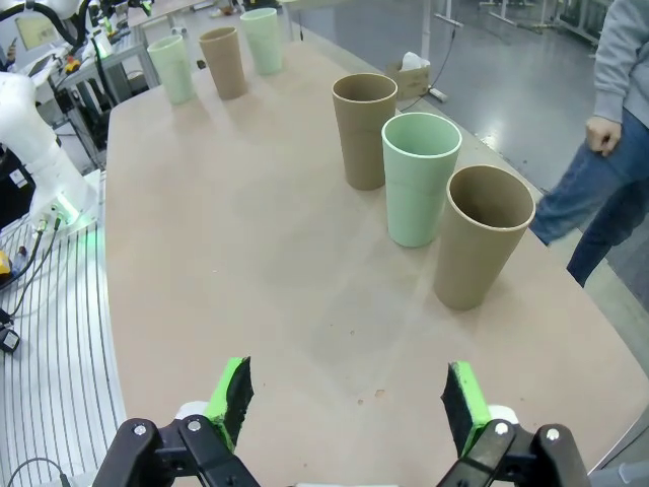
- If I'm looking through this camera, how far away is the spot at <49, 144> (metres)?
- 0.665 metres.
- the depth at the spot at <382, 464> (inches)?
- 12.8 inches.
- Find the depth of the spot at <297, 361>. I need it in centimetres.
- 40.3 centimetres.
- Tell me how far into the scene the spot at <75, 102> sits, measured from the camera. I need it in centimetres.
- 192.0 centimetres.
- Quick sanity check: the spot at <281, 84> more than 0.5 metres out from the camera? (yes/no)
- Yes.
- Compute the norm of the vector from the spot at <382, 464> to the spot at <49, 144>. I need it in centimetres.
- 92.6 centimetres.
